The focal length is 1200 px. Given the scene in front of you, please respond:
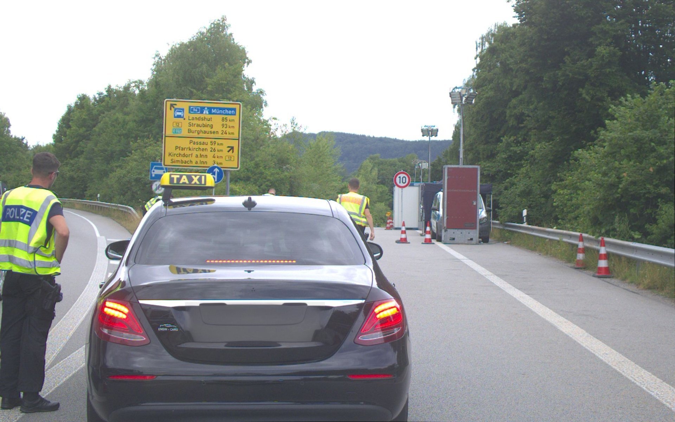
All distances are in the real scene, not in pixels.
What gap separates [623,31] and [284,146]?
87.0 feet

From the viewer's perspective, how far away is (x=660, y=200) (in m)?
24.2

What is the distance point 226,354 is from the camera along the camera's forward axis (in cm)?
602

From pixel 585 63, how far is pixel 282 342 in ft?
124

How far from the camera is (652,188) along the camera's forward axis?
23.9 m

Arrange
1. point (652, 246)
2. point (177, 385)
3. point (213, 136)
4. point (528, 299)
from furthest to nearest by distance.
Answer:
point (213, 136) → point (652, 246) → point (528, 299) → point (177, 385)

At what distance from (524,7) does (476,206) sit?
7.72m

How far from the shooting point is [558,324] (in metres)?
14.4

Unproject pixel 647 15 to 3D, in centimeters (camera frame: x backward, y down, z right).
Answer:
(-4050, -640, 1049)

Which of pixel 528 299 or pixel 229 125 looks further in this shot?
pixel 229 125

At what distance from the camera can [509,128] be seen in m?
60.8

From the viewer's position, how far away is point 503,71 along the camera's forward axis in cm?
6202

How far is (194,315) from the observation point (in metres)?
6.11

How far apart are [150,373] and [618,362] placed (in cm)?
629

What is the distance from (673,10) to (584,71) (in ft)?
11.3

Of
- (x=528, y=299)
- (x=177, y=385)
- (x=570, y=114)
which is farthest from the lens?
(x=570, y=114)

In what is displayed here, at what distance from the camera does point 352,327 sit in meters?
6.11

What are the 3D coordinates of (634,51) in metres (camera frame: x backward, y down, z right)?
(-41.85, -5.36, 10.40)

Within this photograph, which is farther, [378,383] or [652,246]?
[652,246]

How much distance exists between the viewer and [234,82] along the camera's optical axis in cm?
7981

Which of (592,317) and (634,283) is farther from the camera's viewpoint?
(634,283)

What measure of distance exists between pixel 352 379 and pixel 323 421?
0.27 meters

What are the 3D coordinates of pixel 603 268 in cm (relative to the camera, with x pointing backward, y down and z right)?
(-2572, 130, 572)
